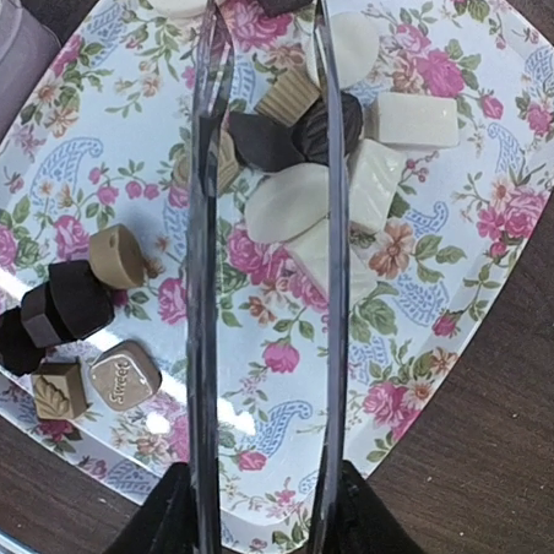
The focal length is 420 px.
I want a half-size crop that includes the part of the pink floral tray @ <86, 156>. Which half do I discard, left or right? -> Right.
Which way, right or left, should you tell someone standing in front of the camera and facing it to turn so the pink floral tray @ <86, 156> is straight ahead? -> Right.
